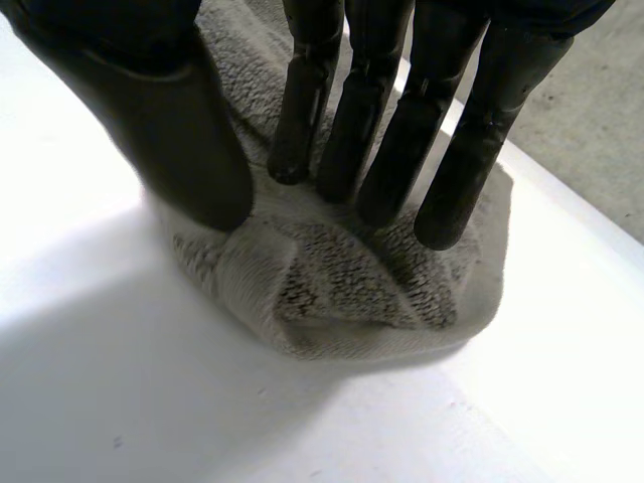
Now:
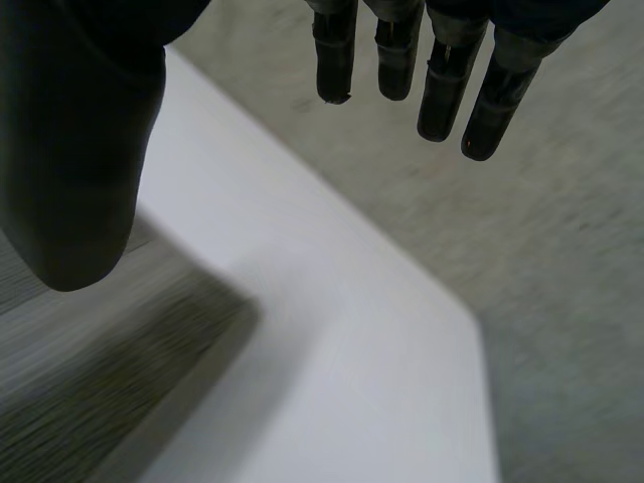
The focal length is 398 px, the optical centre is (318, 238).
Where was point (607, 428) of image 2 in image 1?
out of view
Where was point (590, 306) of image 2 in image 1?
out of view
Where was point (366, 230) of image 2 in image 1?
[626, 242]
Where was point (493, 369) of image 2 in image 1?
out of view
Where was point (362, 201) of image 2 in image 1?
[617, 208]
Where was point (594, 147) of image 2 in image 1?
out of view
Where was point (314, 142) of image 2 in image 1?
[557, 141]
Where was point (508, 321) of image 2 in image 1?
out of view
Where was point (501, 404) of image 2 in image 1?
out of view
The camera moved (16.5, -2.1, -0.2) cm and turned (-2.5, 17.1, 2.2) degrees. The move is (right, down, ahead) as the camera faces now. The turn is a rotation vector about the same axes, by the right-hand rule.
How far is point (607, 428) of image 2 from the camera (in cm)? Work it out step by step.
In image 1: out of view, so can't triangulate
Depth ≈ 63.0 cm
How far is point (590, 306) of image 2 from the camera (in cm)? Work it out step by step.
In image 1: out of view, so can't triangulate
Depth ≈ 59.0 cm
